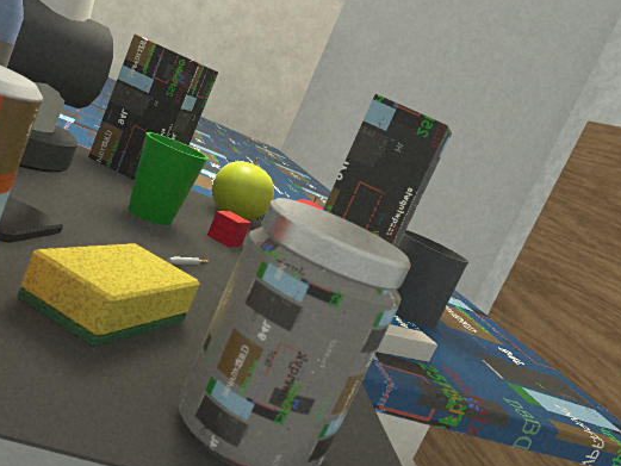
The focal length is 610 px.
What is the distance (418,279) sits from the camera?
0.682 metres

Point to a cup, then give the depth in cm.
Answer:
[163, 178], 60.7 cm

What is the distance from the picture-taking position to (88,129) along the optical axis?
0.984 metres

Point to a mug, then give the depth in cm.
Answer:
(427, 279), 68.1 cm

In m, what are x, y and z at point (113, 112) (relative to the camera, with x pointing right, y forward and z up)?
(-0.242, 0.767, 0.149)

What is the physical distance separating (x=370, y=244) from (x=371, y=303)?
3.2 centimetres

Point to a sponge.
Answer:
(106, 291)

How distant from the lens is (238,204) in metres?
0.769

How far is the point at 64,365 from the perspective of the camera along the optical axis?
310 millimetres

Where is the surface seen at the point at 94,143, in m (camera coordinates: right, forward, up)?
(-0.269, 0.777, 0.112)

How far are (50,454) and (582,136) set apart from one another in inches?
71.57

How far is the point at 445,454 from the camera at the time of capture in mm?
2085

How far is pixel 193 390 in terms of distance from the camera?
0.295 m

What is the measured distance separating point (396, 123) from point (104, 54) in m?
0.311

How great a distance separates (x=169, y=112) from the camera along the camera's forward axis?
2.459ft

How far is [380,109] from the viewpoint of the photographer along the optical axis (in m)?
0.546
